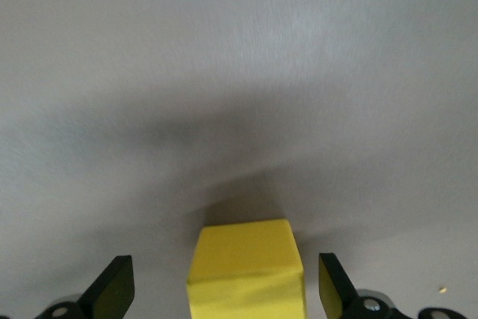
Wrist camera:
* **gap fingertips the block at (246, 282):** 3.9 cm
